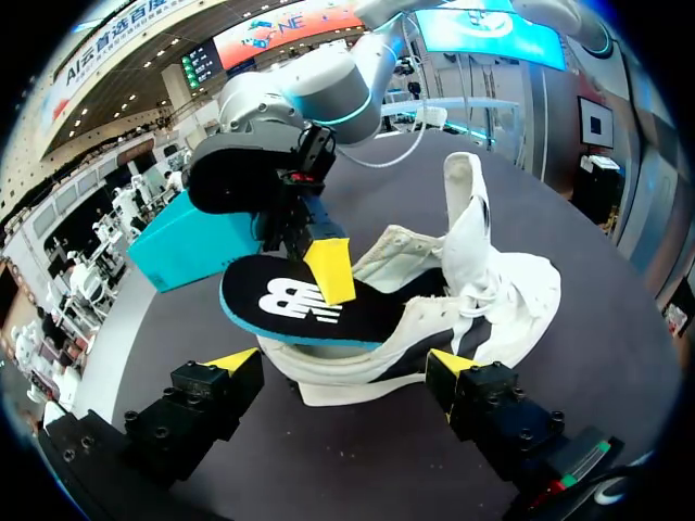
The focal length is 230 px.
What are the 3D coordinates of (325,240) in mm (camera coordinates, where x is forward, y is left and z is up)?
(137, 12, 15)

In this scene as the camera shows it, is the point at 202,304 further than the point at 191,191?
Yes

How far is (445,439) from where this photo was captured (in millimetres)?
136

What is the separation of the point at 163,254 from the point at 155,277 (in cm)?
8.8

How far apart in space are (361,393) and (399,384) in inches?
1.35

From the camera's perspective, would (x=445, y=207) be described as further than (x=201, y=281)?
No

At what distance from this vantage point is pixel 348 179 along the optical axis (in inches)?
22.11

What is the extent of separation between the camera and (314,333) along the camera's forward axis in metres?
0.113

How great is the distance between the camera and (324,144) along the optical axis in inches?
5.71

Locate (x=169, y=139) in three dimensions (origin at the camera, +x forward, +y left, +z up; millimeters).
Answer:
(4785, 5497, 3974)

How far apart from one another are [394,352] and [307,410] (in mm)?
130

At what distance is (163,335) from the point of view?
0.314 meters

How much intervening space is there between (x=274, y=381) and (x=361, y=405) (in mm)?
98

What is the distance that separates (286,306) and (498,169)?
0.572 metres

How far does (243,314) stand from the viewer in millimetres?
102

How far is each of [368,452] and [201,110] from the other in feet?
26.384

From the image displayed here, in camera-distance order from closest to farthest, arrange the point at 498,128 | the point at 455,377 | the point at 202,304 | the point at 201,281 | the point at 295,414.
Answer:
the point at 455,377, the point at 295,414, the point at 202,304, the point at 201,281, the point at 498,128

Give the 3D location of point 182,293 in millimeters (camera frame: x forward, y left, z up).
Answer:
(393, 341, -58)

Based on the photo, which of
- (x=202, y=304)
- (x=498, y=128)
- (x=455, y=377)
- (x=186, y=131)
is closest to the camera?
(x=455, y=377)

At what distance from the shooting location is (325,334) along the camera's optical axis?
11.5 centimetres

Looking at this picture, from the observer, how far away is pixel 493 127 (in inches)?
84.28

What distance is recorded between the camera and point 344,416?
0.578 feet

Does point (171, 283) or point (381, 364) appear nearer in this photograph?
point (381, 364)
